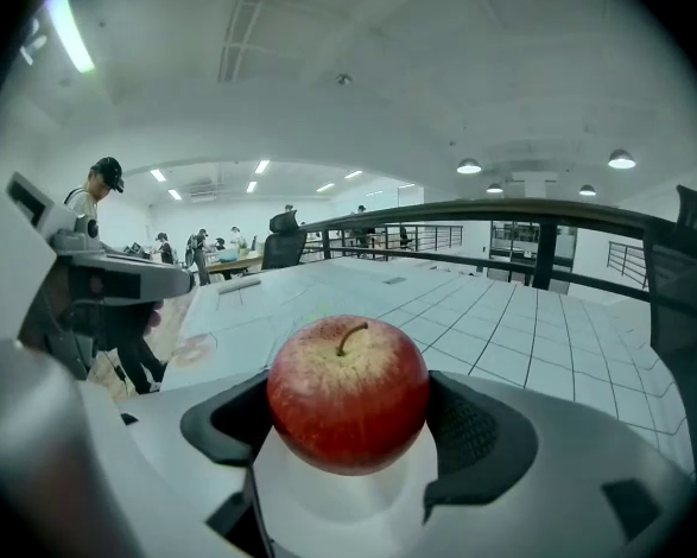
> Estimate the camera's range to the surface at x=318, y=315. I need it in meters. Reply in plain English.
Maybe 0.37 meters.
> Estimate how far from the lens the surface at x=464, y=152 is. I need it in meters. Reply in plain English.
3.72 meters or so.
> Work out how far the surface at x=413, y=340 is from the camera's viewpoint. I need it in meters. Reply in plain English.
0.26 meters from the camera.
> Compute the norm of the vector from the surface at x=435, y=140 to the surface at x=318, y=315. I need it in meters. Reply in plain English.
5.27 meters or so.
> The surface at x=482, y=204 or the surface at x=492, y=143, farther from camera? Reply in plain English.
That's the surface at x=492, y=143.
